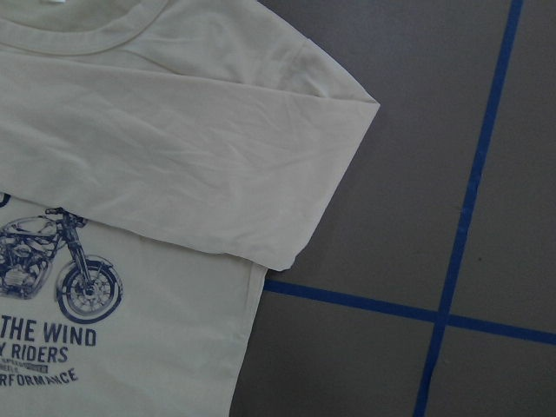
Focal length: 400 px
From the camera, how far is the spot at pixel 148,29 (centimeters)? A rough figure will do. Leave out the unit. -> 32
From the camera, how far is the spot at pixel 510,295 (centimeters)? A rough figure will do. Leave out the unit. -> 35
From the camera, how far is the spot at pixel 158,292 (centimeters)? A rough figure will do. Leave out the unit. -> 32
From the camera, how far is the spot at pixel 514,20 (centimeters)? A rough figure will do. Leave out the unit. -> 34
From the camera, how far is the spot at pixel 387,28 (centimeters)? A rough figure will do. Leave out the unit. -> 33
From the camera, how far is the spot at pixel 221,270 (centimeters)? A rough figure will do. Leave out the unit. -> 33
